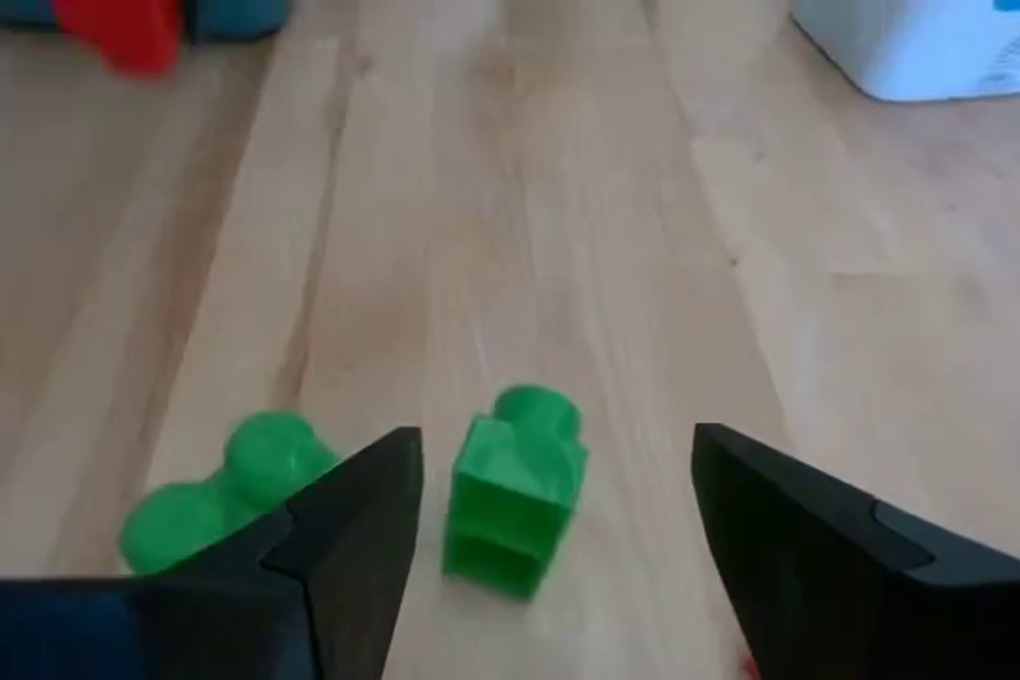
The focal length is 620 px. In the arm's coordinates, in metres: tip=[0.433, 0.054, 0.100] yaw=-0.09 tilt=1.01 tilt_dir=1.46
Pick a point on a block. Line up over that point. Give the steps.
Block: at (522, 459)
Going straight down, the gripper lands at: (526, 595)
Gap right in the image: about -0.004 m
Gap up in the image: about 0.020 m
Image right, in the arm's axes = (cos(yaw), sin(yaw)) = (cos(-0.09), sin(-0.09)) = (0.996, -0.090)
Image up, in the arm's axes = (-sin(yaw), cos(yaw)) = (0.090, 0.996)
Move = gap right * image right + gap up * image up = -0.004 * (0.996, -0.090) + 0.020 * (0.090, 0.996) = (-0.002, 0.020) m
Target = tip + move = (0.433, 0.054) + (-0.002, 0.020) = (0.431, 0.074) m
Length of the move = sqrt((-0.002)^2 + 0.020^2) = 0.02010 m
Lined up before the move (within 0.02 m)? 0.02010 >= 0.02, so no
